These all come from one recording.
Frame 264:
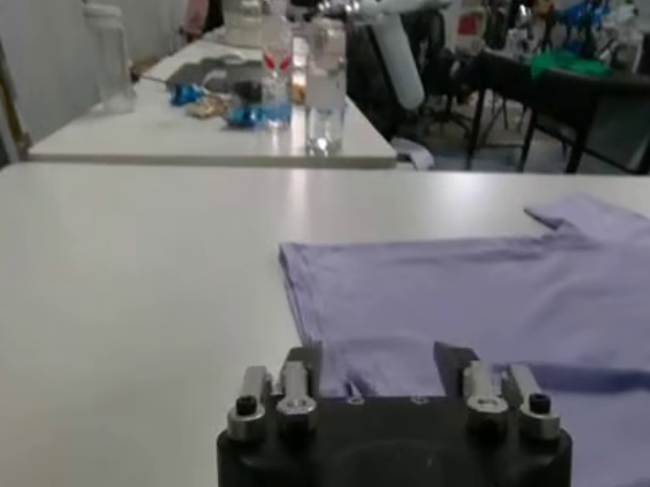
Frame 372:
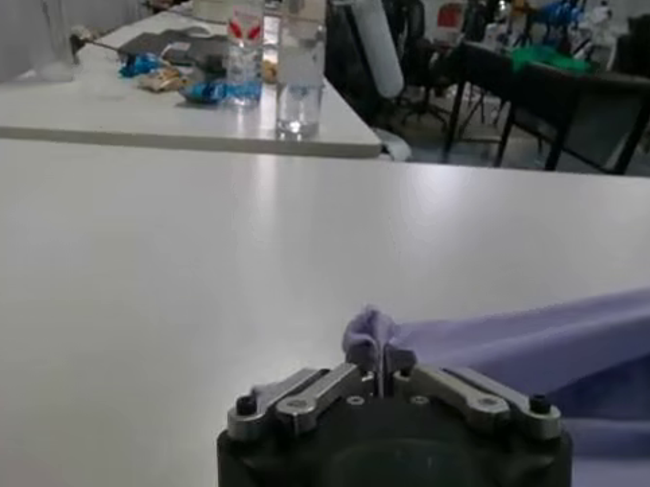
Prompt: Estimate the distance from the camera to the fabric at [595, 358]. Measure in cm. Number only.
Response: 25.2

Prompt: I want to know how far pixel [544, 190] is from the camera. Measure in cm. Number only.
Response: 57.2

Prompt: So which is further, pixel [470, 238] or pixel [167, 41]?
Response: pixel [167, 41]

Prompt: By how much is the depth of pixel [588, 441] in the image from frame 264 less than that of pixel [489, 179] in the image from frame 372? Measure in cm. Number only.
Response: 32.5

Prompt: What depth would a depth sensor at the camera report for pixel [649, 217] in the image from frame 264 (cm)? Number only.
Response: 58.3

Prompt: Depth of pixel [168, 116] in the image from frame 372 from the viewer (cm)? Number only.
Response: 68.5

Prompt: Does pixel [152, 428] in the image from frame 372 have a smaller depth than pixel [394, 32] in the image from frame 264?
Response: yep

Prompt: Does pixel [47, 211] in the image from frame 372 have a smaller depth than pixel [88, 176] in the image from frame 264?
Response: yep

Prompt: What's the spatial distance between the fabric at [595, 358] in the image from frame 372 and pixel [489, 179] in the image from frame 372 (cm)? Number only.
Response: 37.6

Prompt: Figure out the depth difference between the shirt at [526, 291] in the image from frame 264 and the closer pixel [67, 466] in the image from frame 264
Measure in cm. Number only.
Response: 14.5

